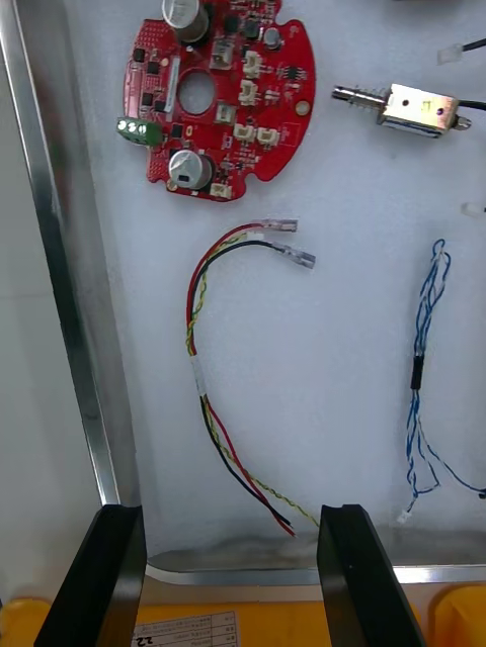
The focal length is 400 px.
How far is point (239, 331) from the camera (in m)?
0.216
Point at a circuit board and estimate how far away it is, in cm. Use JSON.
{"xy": [263, 84], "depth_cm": 17.2}
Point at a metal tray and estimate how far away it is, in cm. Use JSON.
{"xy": [35, 45], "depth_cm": 17.1}
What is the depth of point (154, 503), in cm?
24.7
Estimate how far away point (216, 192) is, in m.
0.187
